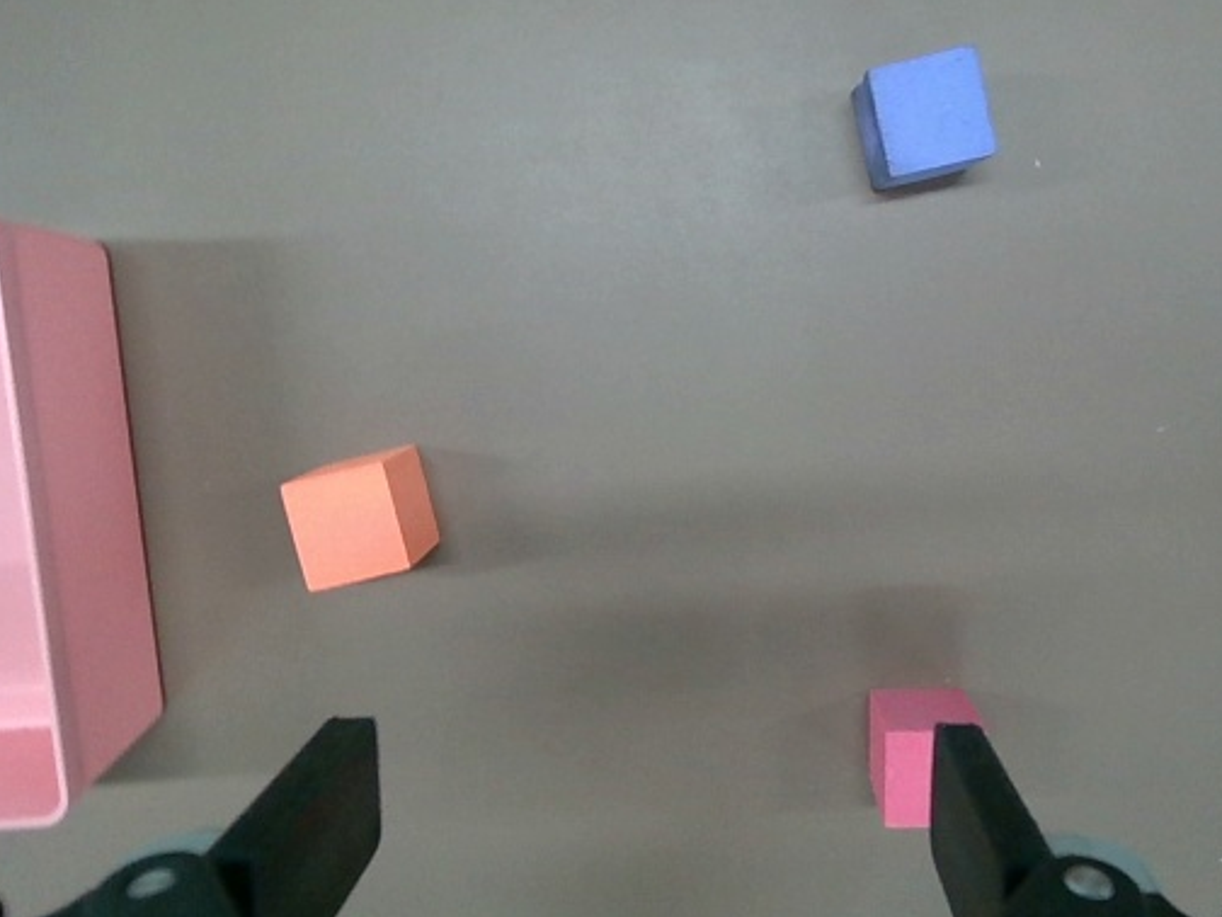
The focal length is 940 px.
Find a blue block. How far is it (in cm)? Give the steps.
Pixel: (922, 110)
Edge pixels: (861, 134), (988, 102)
Size in the image = √((988 − 861)² + (134 − 102)²) = 131 px
Real size ≈ 6.9 cm
Depth = focal length × real size / size in the image = 940 × 6.9 / 131 = 49.5 cm
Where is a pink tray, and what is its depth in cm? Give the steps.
Pixel: (44, 634)
Edge pixels: (48, 234), (48, 823)
Size in the image = 823 − 234 = 589 px
Real size ≈ 31.1 cm
Depth = focal length × real size / size in the image = 940 × 31.1 / 589 = 49.6 cm
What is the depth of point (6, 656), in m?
0.580
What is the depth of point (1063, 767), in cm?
59.5
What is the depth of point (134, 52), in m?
0.548
